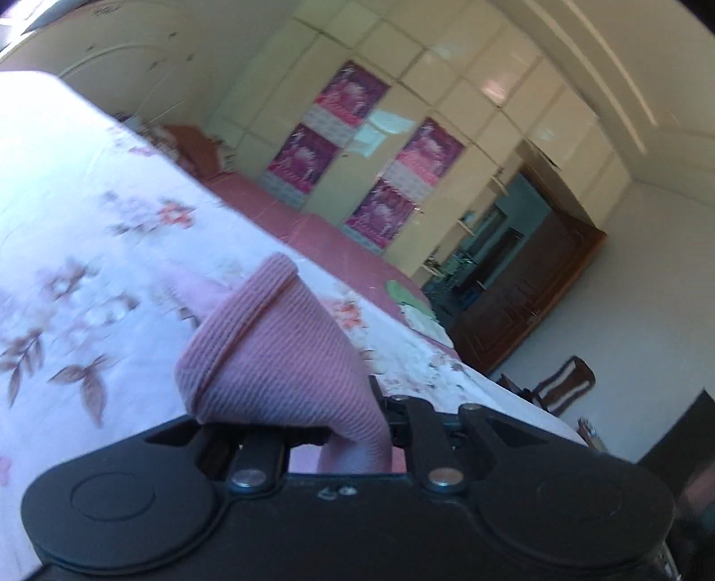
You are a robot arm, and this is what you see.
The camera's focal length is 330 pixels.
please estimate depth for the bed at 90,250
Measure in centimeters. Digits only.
25.1
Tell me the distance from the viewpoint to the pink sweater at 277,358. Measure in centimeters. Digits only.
8.1
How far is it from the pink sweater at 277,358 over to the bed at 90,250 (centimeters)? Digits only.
29.9
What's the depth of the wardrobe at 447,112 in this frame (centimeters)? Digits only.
221.6
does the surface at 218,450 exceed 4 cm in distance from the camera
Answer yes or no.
Yes.
